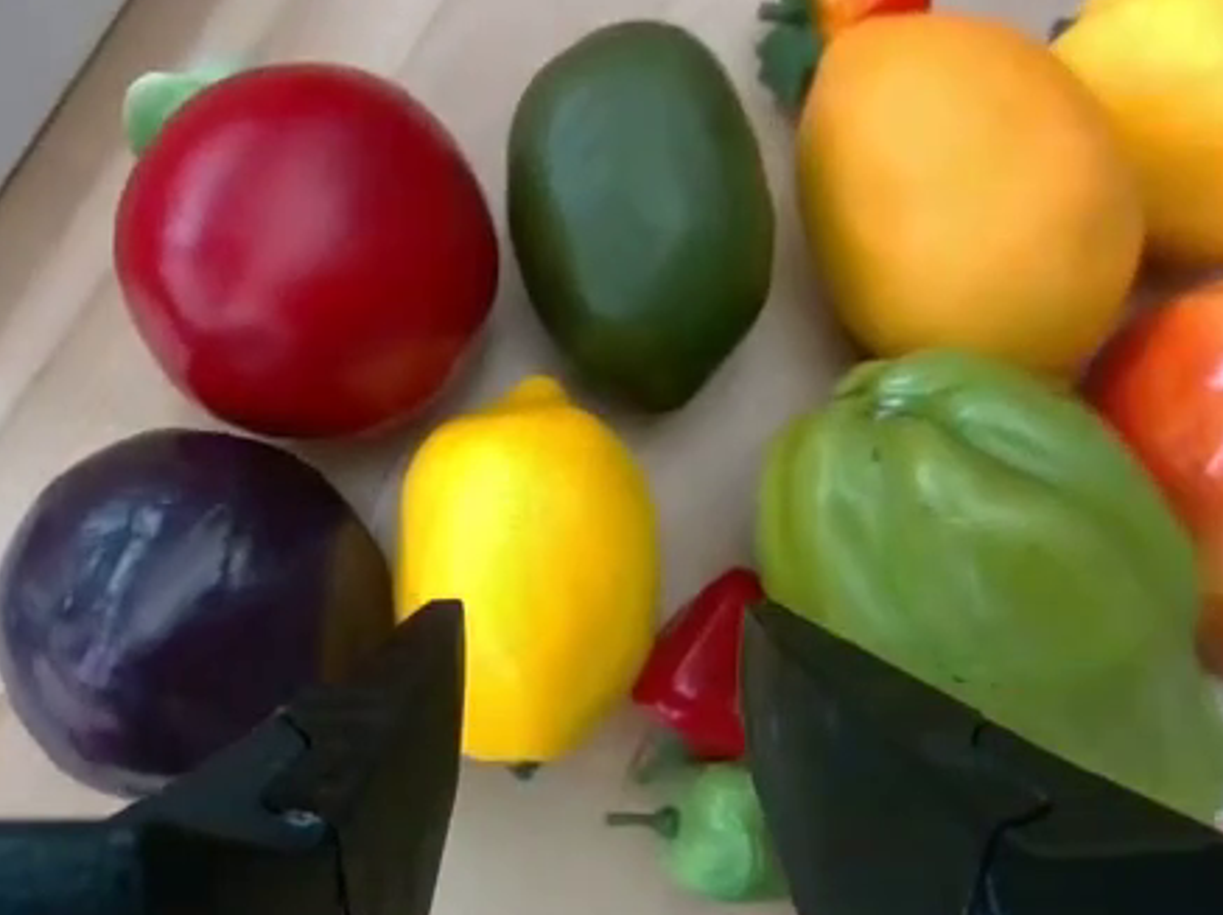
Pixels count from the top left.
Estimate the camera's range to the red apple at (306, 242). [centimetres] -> Looking through the camera, the red apple at (306, 242) is about 15.0 centimetres away.
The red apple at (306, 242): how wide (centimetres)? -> To grasp the red apple at (306, 242), the gripper must open about 6.3 centimetres.
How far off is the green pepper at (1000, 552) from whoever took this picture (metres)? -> Looking through the camera, the green pepper at (1000, 552) is about 0.128 metres away.
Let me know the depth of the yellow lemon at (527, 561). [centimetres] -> The yellow lemon at (527, 561) appears at a camera distance of 15.2 centimetres.
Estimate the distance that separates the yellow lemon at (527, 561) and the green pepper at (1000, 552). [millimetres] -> Measured in 3D, the distance from the yellow lemon at (527, 561) to the green pepper at (1000, 552) is 71 millimetres.
